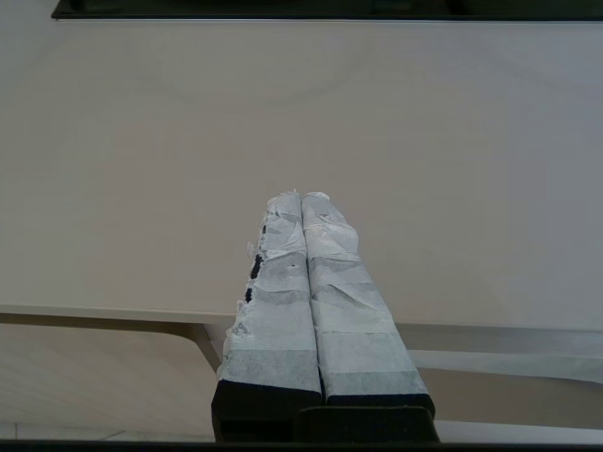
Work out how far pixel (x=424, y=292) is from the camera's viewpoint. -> 10 inches.
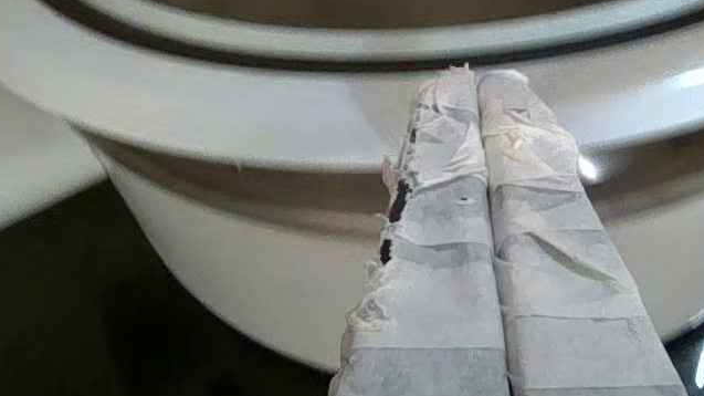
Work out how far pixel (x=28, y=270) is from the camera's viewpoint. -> 13 inches.
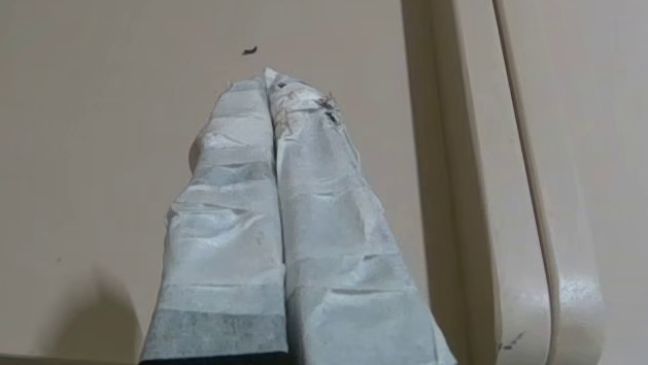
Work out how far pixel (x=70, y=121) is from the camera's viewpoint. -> 10 inches.
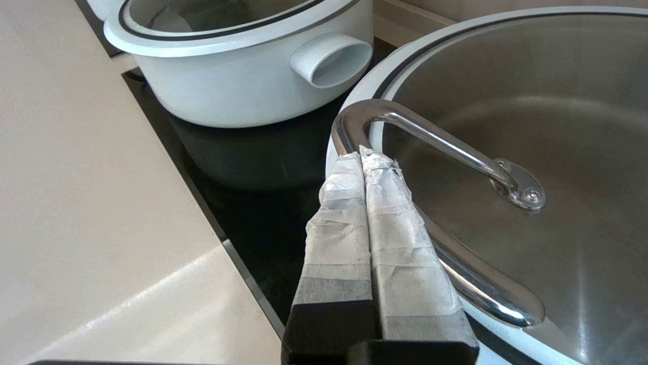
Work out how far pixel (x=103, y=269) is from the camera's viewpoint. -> 13 inches.
